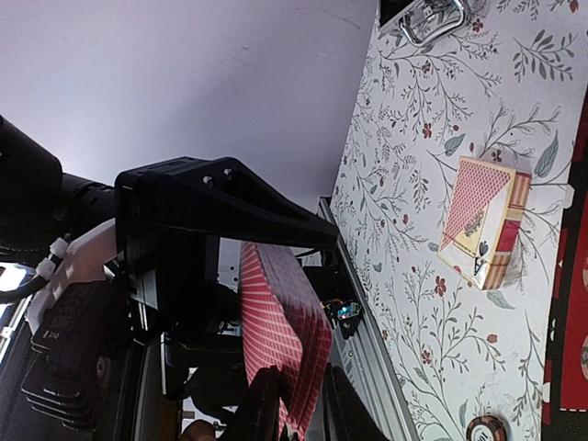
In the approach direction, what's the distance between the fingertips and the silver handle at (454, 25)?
Roughly 230 millimeters ahead of the tips.
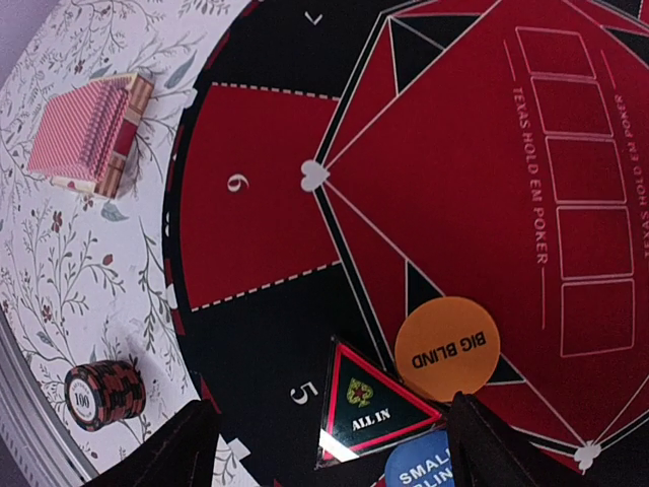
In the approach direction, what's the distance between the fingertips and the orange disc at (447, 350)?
Roughly 47 millimeters ahead of the tips.
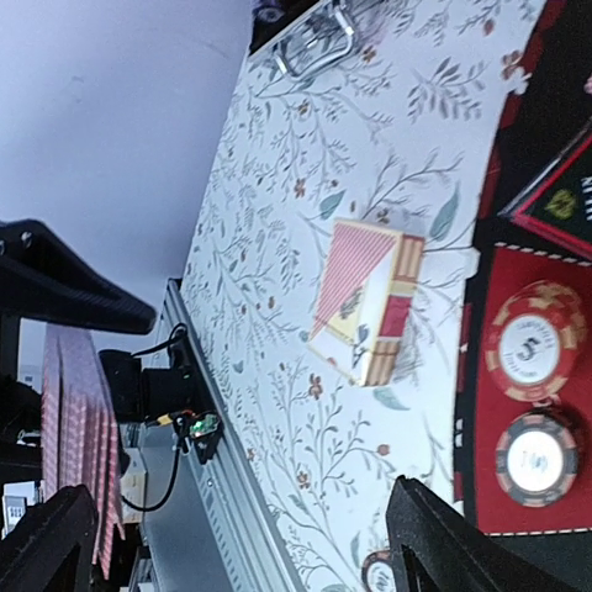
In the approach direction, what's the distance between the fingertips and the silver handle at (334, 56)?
Roughly 276 millimeters ahead of the tips.
